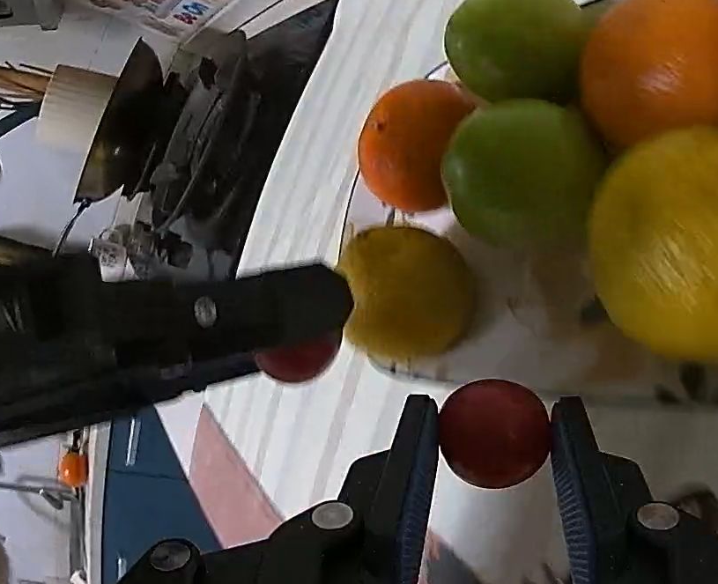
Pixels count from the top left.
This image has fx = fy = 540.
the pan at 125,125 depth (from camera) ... 81 cm
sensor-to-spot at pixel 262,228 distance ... 46 cm
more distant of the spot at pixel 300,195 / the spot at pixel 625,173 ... The spot at pixel 300,195
